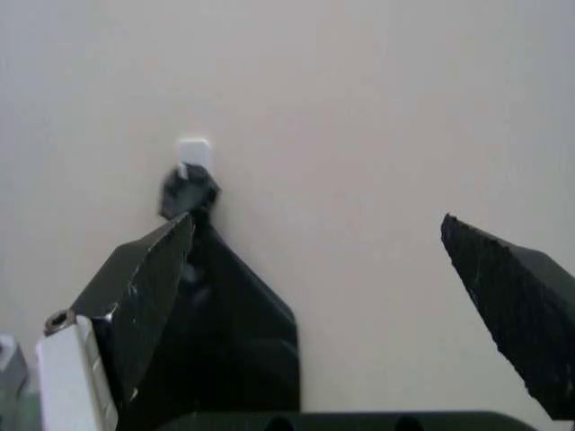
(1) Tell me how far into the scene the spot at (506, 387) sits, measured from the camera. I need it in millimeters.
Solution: Roughly 379 mm.
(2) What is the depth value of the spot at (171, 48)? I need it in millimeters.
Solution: Roughly 403 mm.
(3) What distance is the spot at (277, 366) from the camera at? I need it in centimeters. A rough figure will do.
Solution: Roughly 40 cm.
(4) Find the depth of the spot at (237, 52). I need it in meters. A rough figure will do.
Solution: Roughly 0.39 m.
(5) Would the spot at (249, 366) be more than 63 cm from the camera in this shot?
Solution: No.
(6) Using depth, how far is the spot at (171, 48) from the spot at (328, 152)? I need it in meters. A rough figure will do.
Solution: Roughly 0.24 m.
